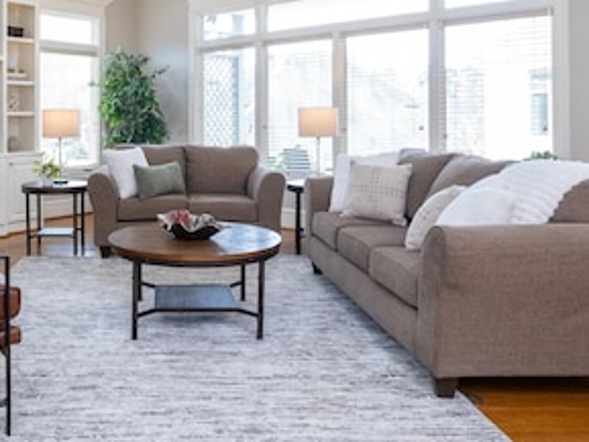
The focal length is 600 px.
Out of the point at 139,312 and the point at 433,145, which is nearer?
the point at 139,312

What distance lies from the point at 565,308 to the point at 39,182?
14.1ft

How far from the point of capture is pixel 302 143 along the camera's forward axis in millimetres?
6334

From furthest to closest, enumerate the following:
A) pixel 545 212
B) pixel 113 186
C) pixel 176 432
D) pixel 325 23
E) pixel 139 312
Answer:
1. pixel 325 23
2. pixel 113 186
3. pixel 139 312
4. pixel 545 212
5. pixel 176 432

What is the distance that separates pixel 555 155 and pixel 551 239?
239 cm

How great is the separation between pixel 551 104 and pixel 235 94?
10.5 ft

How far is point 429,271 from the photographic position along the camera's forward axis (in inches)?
103

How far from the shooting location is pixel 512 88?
5.06m

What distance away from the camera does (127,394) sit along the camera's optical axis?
2531 mm

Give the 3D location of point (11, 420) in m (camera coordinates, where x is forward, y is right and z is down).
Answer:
(2.20, -1.05, 0.73)

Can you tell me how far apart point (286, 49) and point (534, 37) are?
2.38m

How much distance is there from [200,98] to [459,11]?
302 cm

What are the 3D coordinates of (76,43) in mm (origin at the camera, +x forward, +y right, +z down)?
(6584, -2560, -2079)

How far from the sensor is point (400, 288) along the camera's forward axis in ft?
9.64

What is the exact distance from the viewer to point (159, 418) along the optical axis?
92.9 inches

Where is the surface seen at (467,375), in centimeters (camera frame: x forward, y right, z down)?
(265, 66, 60)

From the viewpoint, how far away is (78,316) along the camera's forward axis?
3.43 metres

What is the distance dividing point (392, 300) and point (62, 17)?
17.5 ft

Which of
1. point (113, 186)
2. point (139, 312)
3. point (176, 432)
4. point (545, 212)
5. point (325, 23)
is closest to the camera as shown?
point (176, 432)

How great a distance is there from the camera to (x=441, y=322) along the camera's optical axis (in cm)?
260

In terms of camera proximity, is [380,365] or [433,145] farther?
[433,145]

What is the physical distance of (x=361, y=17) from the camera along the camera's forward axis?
18.8ft

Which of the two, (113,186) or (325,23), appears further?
(325,23)
